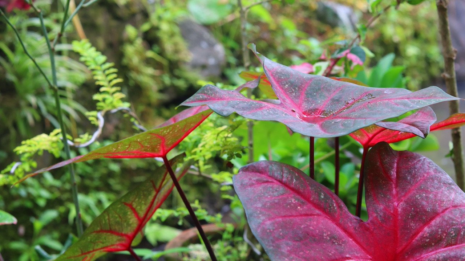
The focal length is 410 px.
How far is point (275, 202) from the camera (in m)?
0.330
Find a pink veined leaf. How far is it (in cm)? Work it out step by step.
Location: (316, 102)
Opposite edges: (186, 100), (458, 98)
Span in pixels = √((458 - 186)² + (100 - 98)²) = 272 px
Actual span ≈ 23.7 cm
Depth = focal length × actual span / span in pixels = 410 × 23.7 / 272 = 35.7 cm
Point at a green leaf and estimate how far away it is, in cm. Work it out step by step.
Location: (125, 217)
Opposite edges: (56, 260), (189, 162)
Span in pixels = √((189 - 56)² + (260 - 162)²) = 165 px
Actual span ≈ 17.8 cm
Depth = focal length × actual span / span in pixels = 410 × 17.8 / 165 = 44.2 cm
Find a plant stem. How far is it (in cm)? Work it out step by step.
Location: (63, 126)
Opposite edges: (40, 12), (81, 233)
Span in pixels = √((81 - 40)² + (233 - 12)²) = 225 px
Actual span ≈ 28.6 cm
Depth = focal length × actual span / span in pixels = 410 × 28.6 / 225 = 52.1 cm
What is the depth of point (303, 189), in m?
0.345
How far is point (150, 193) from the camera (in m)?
0.448
